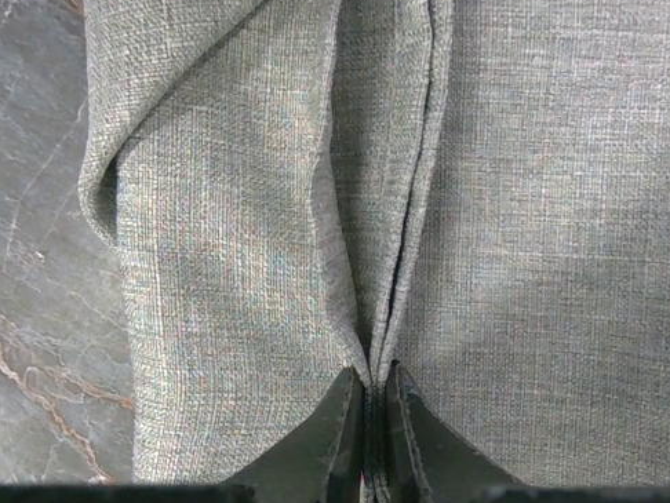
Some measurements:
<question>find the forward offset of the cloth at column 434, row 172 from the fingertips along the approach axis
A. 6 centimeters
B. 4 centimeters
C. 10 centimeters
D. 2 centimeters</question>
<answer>B</answer>
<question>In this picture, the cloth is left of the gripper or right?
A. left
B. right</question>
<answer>B</answer>
